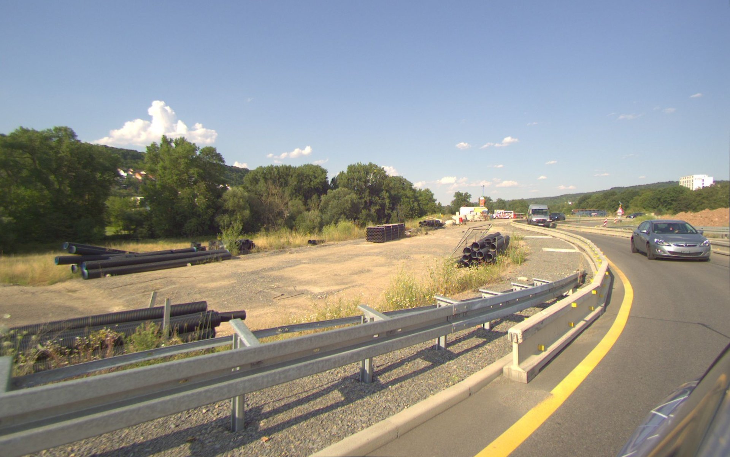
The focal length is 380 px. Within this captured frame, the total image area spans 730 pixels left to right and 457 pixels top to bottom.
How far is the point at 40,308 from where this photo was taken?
982cm

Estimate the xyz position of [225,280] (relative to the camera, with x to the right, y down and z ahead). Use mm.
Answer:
(-4854, 1939, 13566)

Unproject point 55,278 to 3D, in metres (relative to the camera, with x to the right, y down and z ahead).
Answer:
(-11.82, 2.03, 14.64)

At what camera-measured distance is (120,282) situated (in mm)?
13737

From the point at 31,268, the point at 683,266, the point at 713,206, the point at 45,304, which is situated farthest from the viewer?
the point at 713,206

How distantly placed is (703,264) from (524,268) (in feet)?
18.8

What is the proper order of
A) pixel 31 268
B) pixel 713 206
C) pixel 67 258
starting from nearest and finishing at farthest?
pixel 67 258 < pixel 31 268 < pixel 713 206

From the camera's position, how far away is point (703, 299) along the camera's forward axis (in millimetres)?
7437

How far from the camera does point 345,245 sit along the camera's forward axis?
79.4 feet

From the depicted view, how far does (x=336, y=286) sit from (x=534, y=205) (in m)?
37.8

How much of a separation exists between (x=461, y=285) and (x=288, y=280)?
6253 mm

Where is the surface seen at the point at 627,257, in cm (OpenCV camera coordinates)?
(1033, 124, 1460)

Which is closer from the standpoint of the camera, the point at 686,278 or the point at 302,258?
the point at 686,278

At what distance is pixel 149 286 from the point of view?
1265 cm

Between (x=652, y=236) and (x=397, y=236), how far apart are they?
17.3m

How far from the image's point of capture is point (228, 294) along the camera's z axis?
445 inches

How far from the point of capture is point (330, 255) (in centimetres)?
2008

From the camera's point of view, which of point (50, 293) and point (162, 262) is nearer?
point (50, 293)

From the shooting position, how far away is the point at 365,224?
32204 mm

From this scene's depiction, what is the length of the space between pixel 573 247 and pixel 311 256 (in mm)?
12984

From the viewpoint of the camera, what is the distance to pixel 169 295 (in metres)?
11.2

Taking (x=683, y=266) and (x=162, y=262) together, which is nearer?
(x=683, y=266)

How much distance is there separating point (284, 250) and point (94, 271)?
906 centimetres
